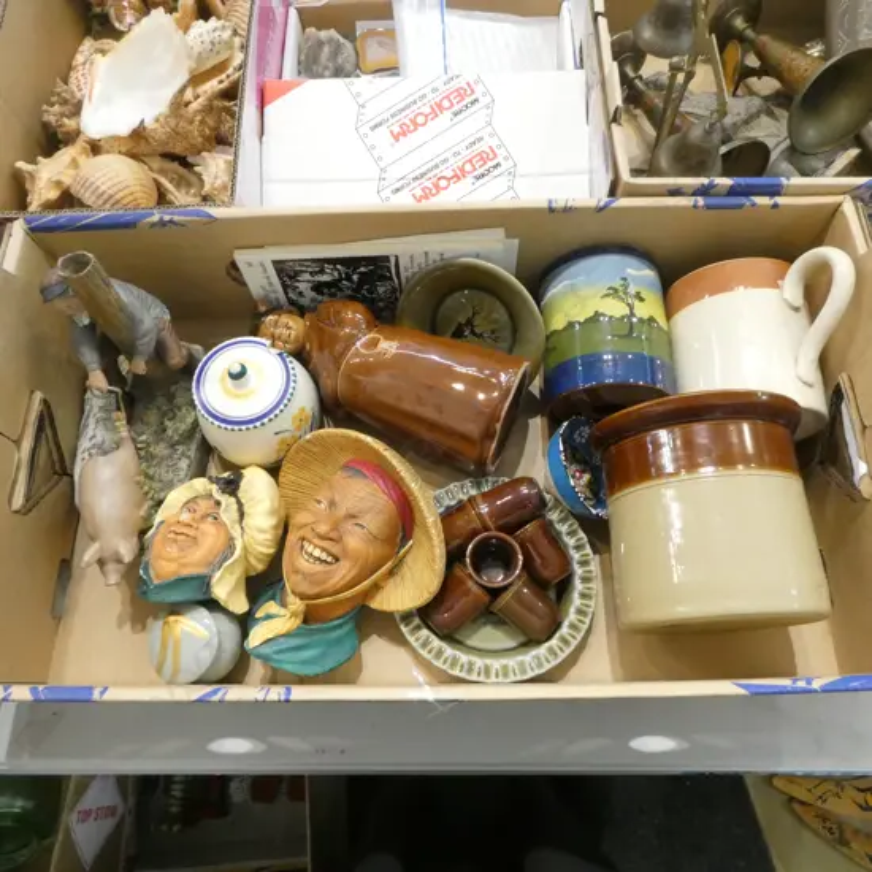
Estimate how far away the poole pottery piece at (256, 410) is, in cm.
55.3
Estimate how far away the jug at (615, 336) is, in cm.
55.5
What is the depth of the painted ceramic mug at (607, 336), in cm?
55.5
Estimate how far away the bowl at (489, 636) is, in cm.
52.6
